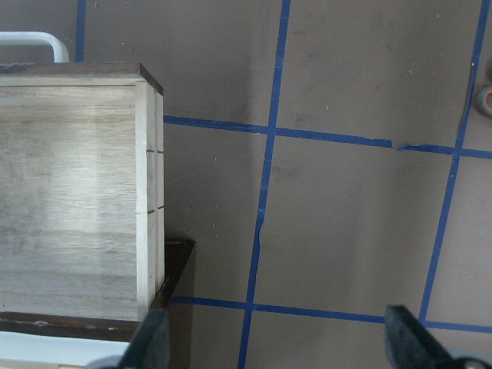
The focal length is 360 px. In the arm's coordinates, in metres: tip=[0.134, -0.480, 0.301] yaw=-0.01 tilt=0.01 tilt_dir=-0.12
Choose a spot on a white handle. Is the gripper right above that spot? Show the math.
White handle: pixel (8, 38)
Where the gripper would land: (257, 205)
Gap right in the picture ≈ -0.209 m
Gap up in the picture ≈ 0.172 m
Picture right, in the arm's axes = (cos(yaw), sin(yaw)) = (cos(-0.01), sin(-0.01)) = (1.000, -0.010)
Picture up, in the arm's axes = (-sin(yaw), cos(yaw)) = (0.010, 1.000)
Move = gap right · picture right + gap up · picture up = -0.209 · (1.000, -0.010) + 0.172 · (0.010, 1.000) = (-0.207, 0.174) m
New position = tip + move = (0.134, -0.480) + (-0.207, 0.174) = (-0.073, -0.306) m
Distance to move = √((-0.207)² + 0.174²) = 0.270 m
Lined up (within 0.02 m)? 0.270 ≥ 0.02, so no
